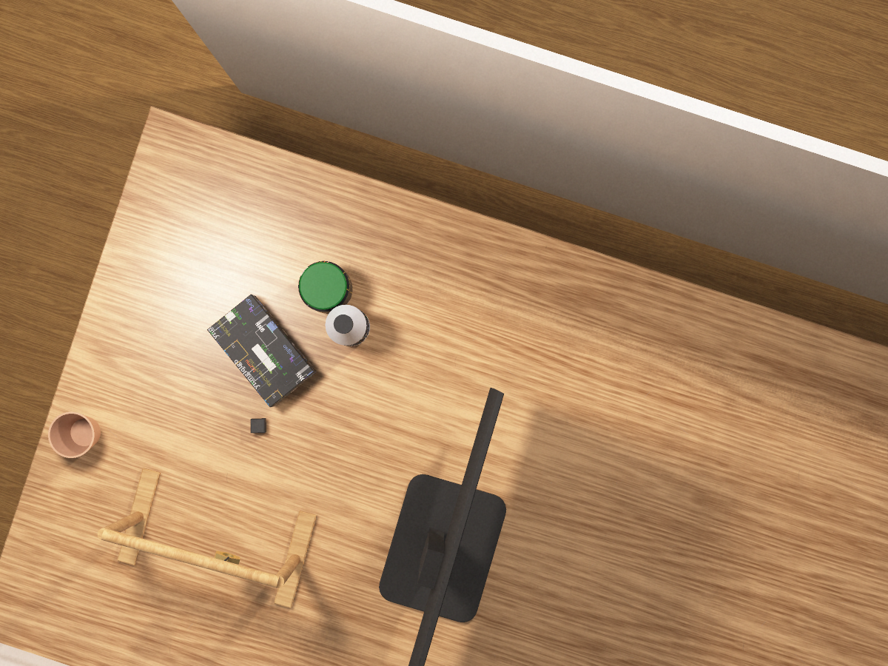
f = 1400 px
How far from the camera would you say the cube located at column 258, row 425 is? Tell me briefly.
The camera is 2.3 metres from the cube located at column 258, row 425.
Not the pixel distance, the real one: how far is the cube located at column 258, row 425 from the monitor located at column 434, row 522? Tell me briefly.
Around 0.3 metres, point to point.
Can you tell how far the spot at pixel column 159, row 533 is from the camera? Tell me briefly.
2.3 metres.
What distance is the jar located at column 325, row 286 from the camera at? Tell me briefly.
It's roughly 2.2 metres from the lens.
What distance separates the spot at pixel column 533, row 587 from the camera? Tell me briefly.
It's about 2.3 metres away.
